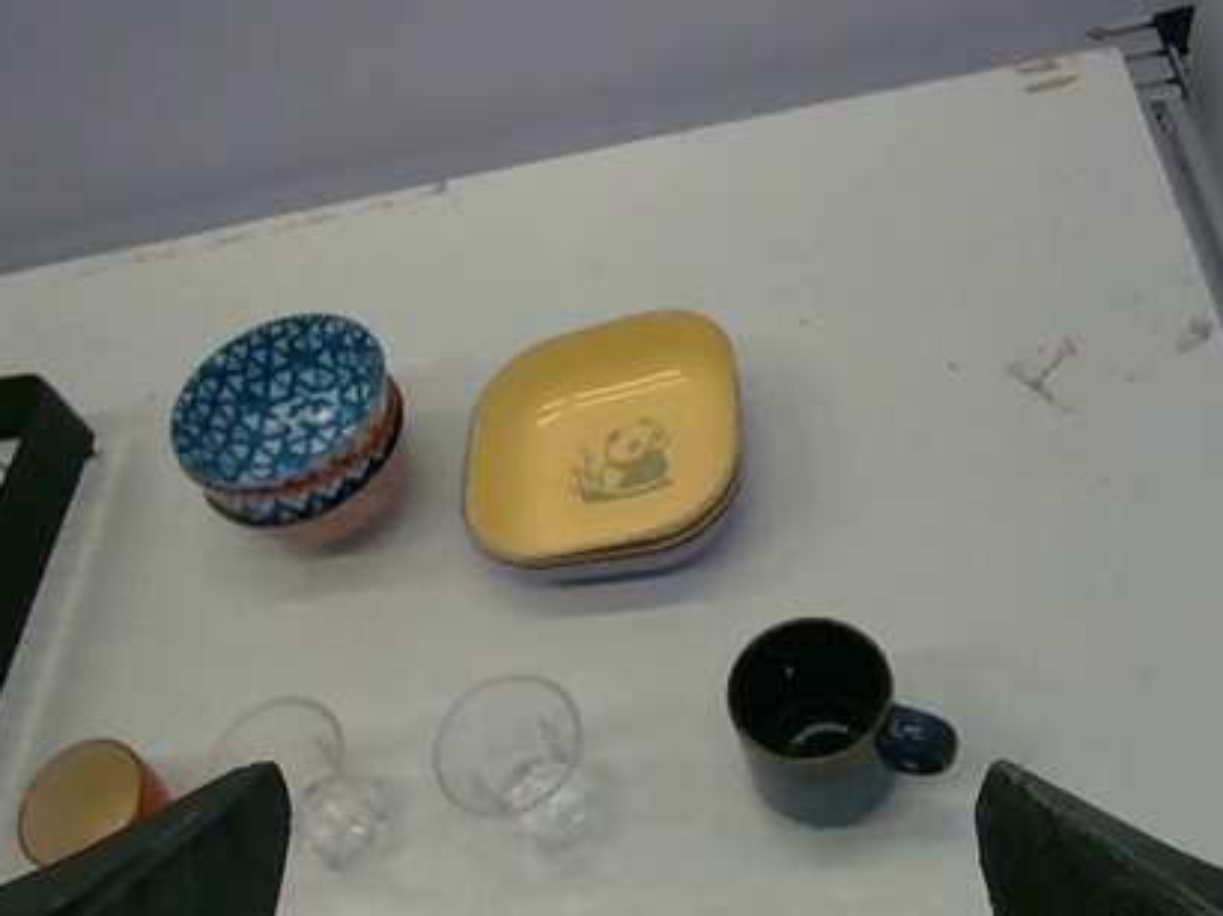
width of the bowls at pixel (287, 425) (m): 0.122
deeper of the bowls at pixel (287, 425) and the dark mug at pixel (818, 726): bowls
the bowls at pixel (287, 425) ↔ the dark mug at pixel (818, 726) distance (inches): 13.5
